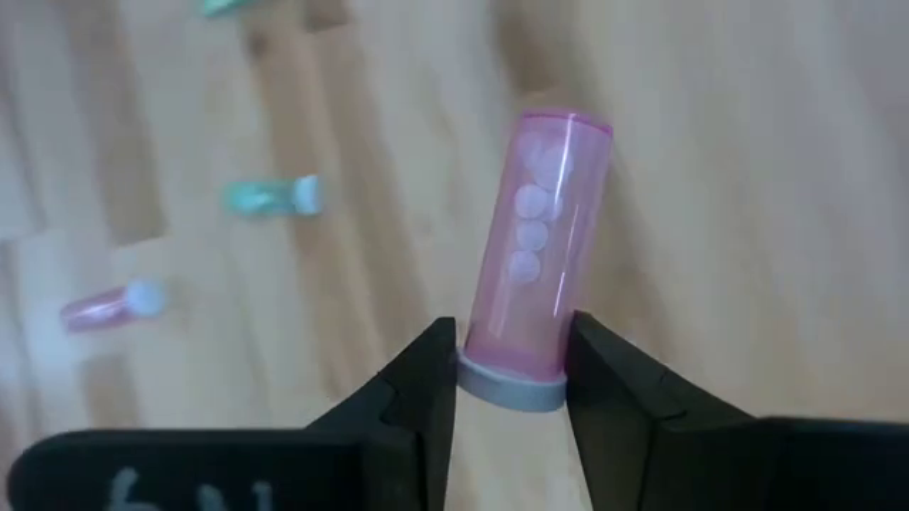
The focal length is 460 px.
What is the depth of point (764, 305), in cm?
30.9
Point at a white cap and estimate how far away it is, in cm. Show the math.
Pixel: (147, 295)
Edge pixels: (146, 280), (146, 317)
Size in the image = 317 - 280 = 37 px
Actual size ≈ 2.7 cm
Distance = focal length × actual size / size in the image = 460 × 2.7 / 37 = 33.6 cm
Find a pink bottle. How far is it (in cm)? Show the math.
Pixel: (557, 165)
Edge pixels: (506, 405), (562, 111)
Size in the image = √((562 - 506)² + (405 - 111)²) = 299 px
Actual size ≈ 6.9 cm
Distance = focal length × actual size / size in the image = 460 × 6.9 / 299 = 10.6 cm
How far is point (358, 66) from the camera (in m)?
0.33
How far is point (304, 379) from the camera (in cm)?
32.4
